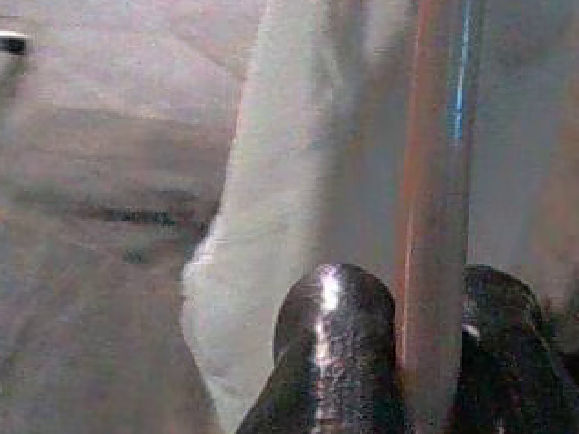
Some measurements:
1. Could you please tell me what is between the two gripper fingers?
A pale, translucent rod or tube is between the two dark gripper fingers.
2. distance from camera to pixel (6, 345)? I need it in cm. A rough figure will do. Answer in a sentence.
From the viewpoint of this photo, pixel (6, 345) is 79 cm away.
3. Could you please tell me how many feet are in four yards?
There are 12 feet in four yards.
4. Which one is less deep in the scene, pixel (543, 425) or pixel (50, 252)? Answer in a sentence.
Comparing how far pixel (543, 425) and pixel (50, 252) are from the camera, the nearer is pixel (543, 425).
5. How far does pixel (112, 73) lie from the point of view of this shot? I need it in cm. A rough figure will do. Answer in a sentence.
In this image, the depth of pixel (112, 73) is roughly 99 cm.
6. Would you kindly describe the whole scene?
Two dark, shiny rounded fingers rise from the bottom of the view, with a pale, translucent rod-like object standing upright between them. Behind them is a whitish strip that looks like cloth or paper, with a greyish, creased-looking surface to the left. A small part of a dark and light object shows at the upper left edge.
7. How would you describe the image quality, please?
Grainy and somewhat blurry.
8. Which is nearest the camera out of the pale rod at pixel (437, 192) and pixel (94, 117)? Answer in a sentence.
Measured from the camera, the closer of the pale rod at pixel (437, 192) and pixel (94, 117) is the pale rod at pixel (437, 192).
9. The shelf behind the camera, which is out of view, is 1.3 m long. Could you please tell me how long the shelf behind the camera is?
The shelf behind the camera is 1.3 m long.
